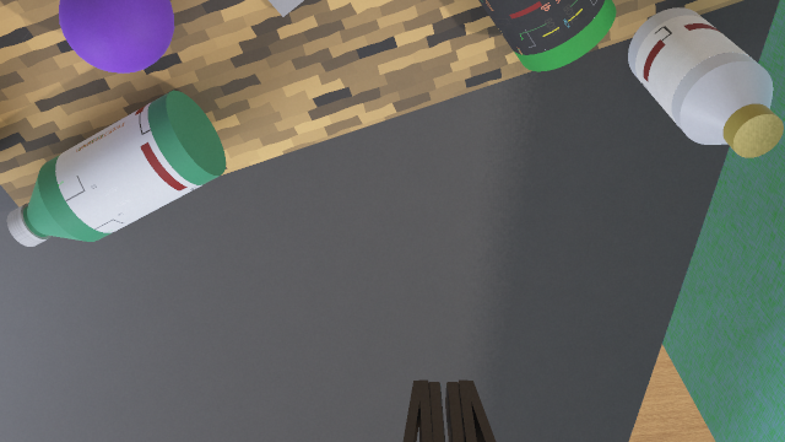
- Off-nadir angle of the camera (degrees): 38°
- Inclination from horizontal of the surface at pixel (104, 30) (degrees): 9°
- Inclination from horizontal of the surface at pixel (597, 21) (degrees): 32°
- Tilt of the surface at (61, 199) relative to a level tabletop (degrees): 30°
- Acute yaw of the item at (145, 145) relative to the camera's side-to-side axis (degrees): 28°
